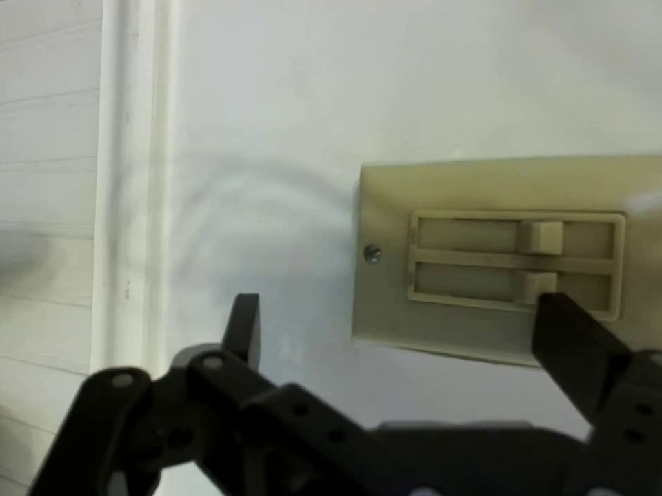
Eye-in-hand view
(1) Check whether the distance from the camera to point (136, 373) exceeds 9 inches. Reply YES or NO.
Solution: NO
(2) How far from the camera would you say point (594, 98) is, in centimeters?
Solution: Seen from the camera, point (594, 98) lies at a depth of 20.1 centimeters.
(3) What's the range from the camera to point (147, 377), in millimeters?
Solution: From the viewpoint of this photo, point (147, 377) is 108 millimeters away.
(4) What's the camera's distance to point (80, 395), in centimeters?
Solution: Relative to the camera, point (80, 395) sits at a depth of 10.0 centimeters.
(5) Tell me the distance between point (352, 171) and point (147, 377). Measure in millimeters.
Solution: The Euclidean distance from point (352, 171) to point (147, 377) measures 160 millimeters.
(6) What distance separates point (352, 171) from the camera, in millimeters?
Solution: In this image, the depth of point (352, 171) is roughly 245 millimeters.
